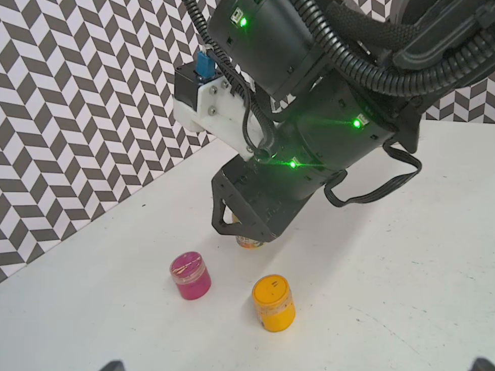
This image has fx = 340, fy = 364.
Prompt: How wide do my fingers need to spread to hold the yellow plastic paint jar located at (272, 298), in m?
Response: 0.032

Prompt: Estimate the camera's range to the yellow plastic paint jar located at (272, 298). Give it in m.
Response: 0.294

